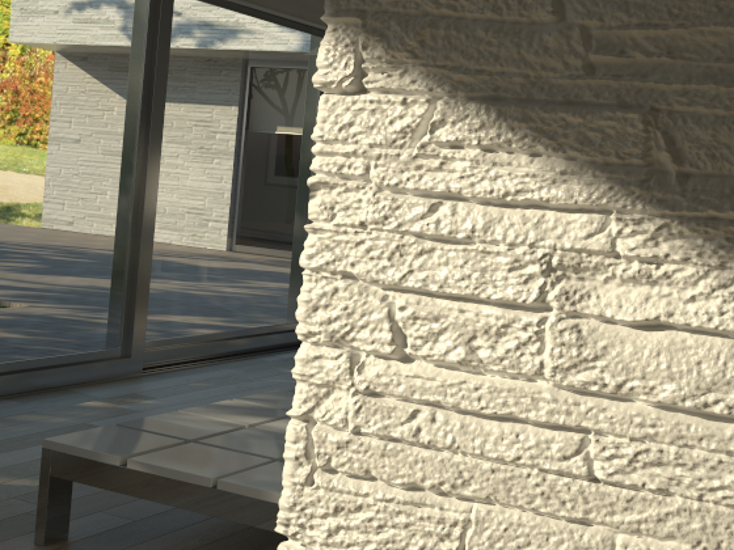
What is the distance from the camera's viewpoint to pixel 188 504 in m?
3.19

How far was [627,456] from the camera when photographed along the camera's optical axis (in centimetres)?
100

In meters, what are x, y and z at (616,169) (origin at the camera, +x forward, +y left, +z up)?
(1.00, -0.22, 0.09)

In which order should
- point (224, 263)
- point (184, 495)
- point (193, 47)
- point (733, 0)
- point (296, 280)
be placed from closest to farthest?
point (733, 0) → point (184, 495) → point (193, 47) → point (224, 263) → point (296, 280)

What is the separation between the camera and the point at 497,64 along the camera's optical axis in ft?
3.45

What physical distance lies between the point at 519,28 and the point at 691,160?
0.66 ft

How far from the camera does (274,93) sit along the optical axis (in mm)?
7244

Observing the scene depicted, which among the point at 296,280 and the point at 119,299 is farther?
the point at 296,280

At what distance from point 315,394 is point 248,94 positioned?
19.7ft

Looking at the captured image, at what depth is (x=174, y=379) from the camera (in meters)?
6.24

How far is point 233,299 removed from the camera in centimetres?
713

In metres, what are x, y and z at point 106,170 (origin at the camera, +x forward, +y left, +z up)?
(5.88, 1.30, 0.53)

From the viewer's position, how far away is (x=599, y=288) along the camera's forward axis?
40.3 inches

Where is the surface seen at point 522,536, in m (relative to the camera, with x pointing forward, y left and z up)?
(1.05, -0.14, -0.23)

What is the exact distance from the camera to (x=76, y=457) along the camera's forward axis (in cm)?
338

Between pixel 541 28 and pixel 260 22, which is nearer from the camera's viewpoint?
pixel 541 28

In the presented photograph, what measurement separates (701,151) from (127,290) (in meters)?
5.38

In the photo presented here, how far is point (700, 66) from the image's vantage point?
97 cm

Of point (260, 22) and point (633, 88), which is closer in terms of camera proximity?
point (633, 88)

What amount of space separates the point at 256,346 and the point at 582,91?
6.40m

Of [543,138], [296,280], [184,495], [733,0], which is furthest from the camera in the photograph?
[296,280]

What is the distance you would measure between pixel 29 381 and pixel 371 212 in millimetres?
4734

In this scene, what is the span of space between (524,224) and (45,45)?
15.7 feet
